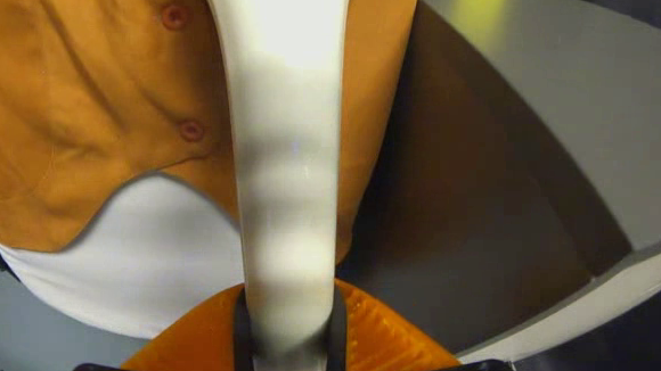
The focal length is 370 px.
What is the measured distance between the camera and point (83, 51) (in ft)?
0.53

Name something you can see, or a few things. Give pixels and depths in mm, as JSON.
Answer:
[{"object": "brown shirt", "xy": [11, 1], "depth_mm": 128}, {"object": "white form", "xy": [137, 252], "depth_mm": 275}, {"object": "white garment steamer", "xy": [279, 82], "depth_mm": 106}, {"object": "grey table", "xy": [581, 104], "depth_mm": 104}]

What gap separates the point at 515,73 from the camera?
113mm

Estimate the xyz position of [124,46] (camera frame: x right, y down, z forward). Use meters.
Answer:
(-0.108, -0.081, 0.161)

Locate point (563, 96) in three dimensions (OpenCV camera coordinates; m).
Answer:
(0.080, -0.031, 0.105)

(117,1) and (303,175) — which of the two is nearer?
(303,175)

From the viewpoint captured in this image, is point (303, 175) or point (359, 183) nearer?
point (303, 175)

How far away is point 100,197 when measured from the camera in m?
0.23

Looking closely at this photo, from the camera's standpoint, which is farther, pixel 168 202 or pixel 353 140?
pixel 168 202

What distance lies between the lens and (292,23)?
0.339 ft

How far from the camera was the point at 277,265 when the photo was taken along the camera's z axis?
0.12 meters

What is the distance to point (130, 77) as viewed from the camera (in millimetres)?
173

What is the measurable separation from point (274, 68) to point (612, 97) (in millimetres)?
132

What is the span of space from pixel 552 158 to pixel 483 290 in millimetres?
63

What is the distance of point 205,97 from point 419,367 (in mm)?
176

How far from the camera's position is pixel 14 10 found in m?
0.13

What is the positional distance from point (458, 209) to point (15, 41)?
0.853 feet

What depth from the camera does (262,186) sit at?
0.11 meters
